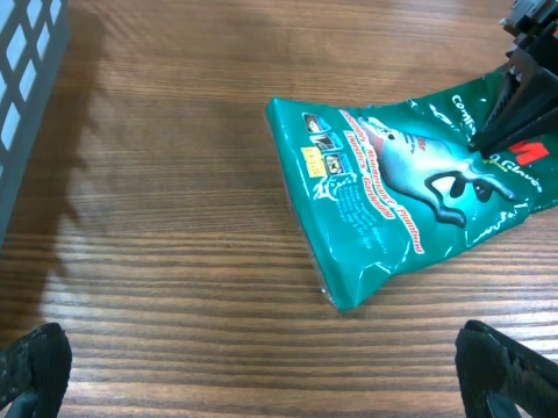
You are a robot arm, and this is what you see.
Input: Q: how far are the fingertips from the packet? Reply in plain English.
Output: 0.195 m.
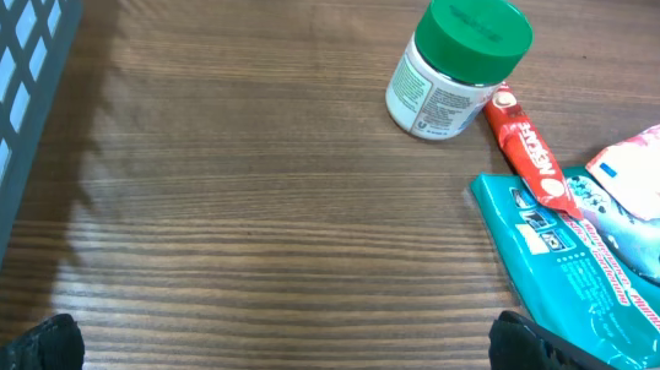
Input: Q: how far are the fingertips from the small packet at x=520, y=140? Reply in plain English.
Output: 0.269 m.
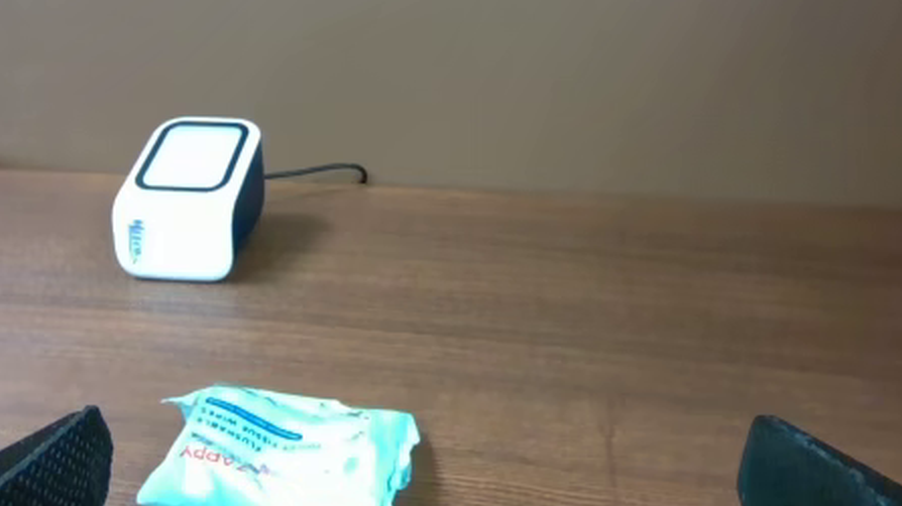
Input: Q: how far are the fingertips from the pale teal wipes packet? Reply in plain English.
Output: 0.217 m.
